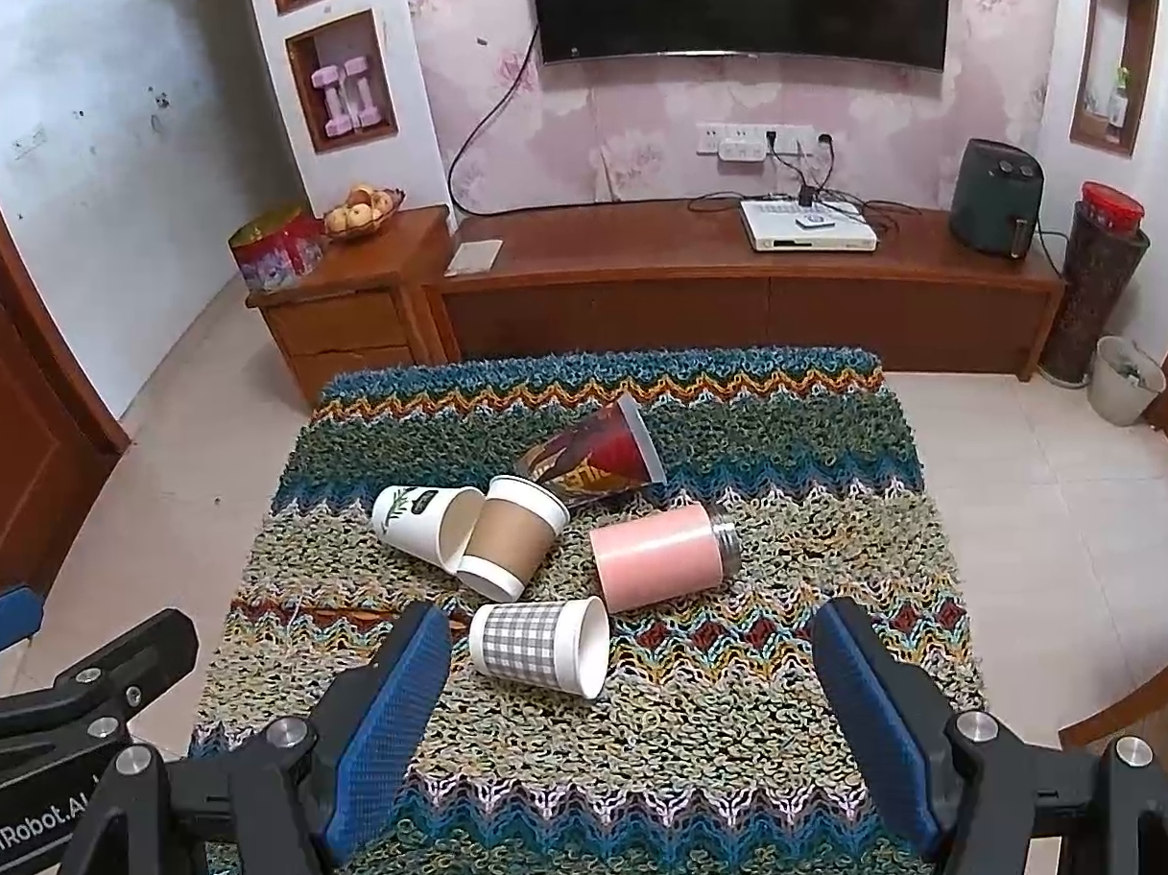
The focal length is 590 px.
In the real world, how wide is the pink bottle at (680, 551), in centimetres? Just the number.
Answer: 6.3
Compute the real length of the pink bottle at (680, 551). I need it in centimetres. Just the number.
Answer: 10.5
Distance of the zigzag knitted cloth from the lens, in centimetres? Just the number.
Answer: 32.9
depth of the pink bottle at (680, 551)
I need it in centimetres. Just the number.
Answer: 42.5
